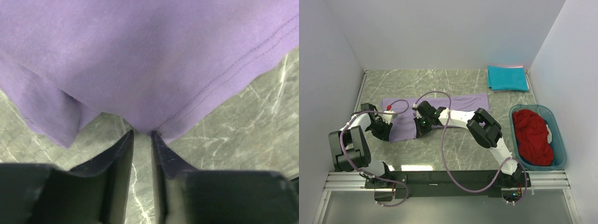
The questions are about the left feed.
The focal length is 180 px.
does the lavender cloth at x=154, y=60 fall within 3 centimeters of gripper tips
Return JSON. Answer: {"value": false}
